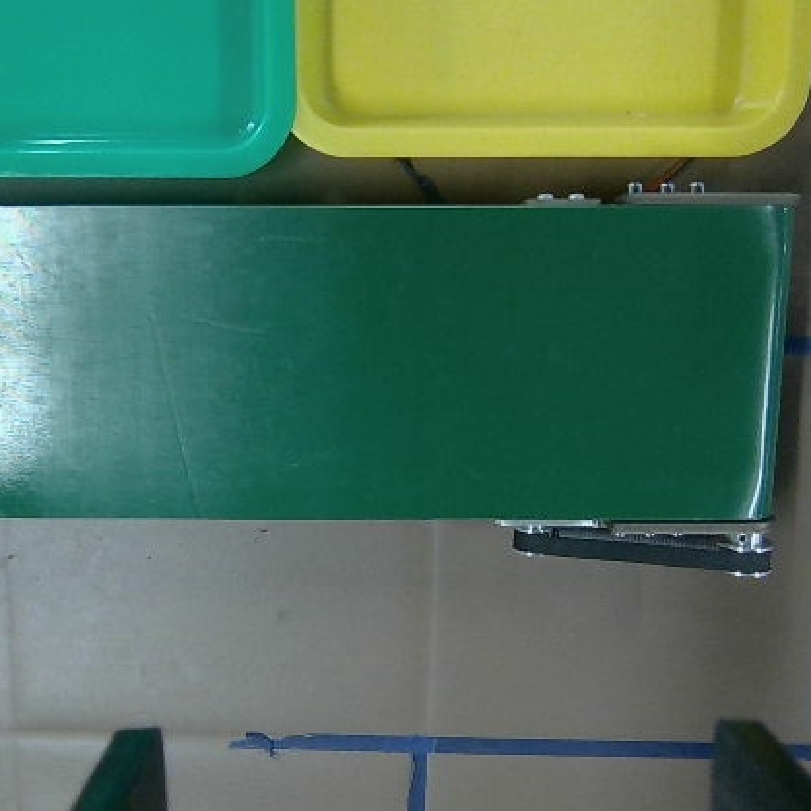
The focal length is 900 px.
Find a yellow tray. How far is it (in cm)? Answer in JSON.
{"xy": [433, 55], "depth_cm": 46.3}
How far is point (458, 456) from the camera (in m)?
0.428
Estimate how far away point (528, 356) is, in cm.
42.0
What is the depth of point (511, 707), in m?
0.526
